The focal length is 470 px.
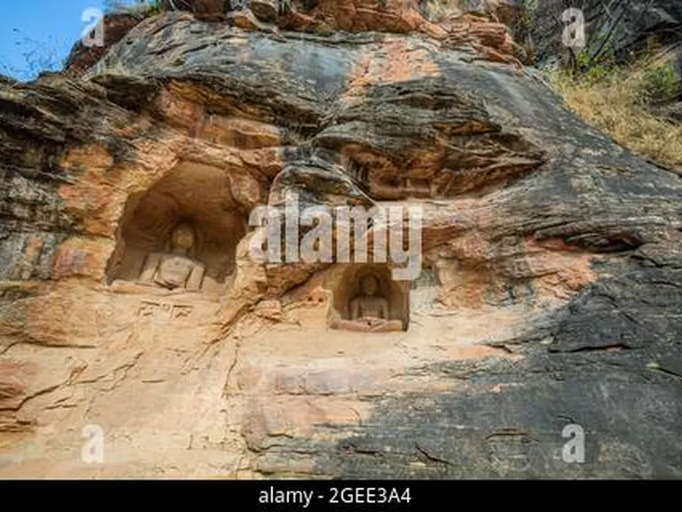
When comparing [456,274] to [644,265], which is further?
[456,274]

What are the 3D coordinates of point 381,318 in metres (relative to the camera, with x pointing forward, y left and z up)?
(6.21, -0.53, -0.83)

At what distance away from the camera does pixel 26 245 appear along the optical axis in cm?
504

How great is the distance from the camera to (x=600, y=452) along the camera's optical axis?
3.54 meters

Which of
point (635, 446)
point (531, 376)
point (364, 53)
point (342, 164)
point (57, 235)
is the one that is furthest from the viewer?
point (364, 53)

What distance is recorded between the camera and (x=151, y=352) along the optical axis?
5.22 m

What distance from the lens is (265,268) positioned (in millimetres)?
5692

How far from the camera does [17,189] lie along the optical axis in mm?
5097

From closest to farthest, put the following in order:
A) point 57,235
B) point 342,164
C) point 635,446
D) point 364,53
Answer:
point 635,446
point 57,235
point 342,164
point 364,53

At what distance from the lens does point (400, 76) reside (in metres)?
7.37

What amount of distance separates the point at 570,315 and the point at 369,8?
23.9 feet

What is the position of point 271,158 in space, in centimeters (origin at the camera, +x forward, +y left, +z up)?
(620, 92, 129)

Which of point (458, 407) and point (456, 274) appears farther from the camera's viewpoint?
point (456, 274)

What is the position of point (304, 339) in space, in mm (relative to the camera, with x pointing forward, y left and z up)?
(5471, 431, -971)

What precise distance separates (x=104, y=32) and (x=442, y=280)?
941 centimetres

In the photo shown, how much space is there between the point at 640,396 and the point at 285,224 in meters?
3.91

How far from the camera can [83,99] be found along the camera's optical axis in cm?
558

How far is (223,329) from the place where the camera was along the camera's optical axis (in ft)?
18.2

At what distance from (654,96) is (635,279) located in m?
7.68

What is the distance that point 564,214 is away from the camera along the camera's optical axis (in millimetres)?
5184

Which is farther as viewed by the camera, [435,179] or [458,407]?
[435,179]

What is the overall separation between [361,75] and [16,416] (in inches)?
256

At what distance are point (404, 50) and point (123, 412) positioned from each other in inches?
281
